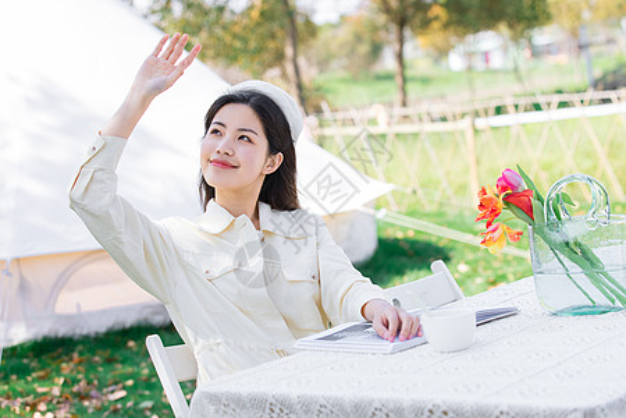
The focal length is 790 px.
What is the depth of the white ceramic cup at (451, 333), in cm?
142.4
